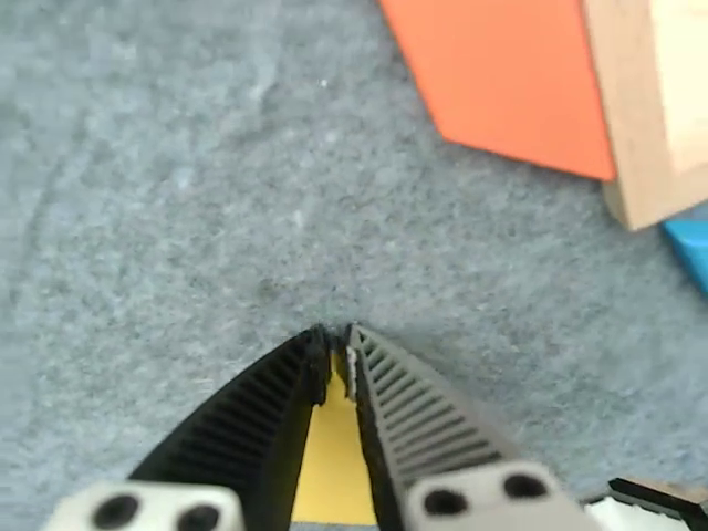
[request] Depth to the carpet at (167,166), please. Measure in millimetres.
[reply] The depth is 90 mm.
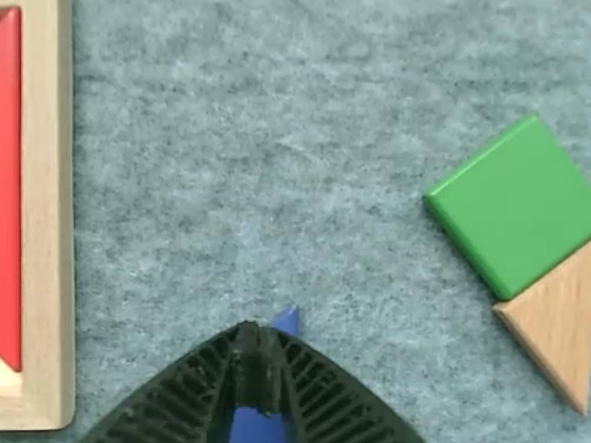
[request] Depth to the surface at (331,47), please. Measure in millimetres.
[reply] The depth is 147 mm.
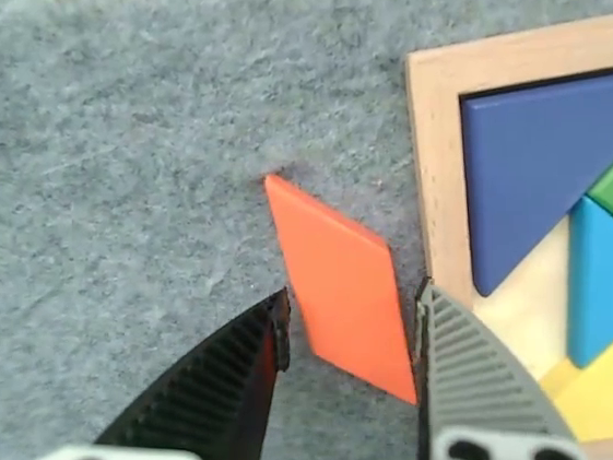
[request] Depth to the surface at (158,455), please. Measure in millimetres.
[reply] The depth is 74 mm.
